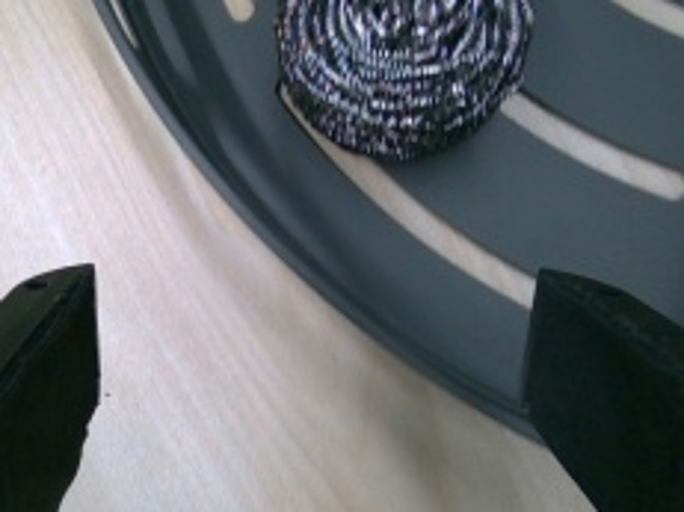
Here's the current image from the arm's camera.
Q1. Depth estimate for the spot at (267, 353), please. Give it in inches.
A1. 7.0 inches.

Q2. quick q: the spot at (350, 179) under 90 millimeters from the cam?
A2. No

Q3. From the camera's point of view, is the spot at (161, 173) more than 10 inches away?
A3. No

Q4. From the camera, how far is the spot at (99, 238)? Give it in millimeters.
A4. The spot at (99, 238) sits about 180 millimeters away.

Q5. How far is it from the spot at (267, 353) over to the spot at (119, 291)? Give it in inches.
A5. Looks like 1.8 inches.

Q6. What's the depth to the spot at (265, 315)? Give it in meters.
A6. Close to 0.178 meters.

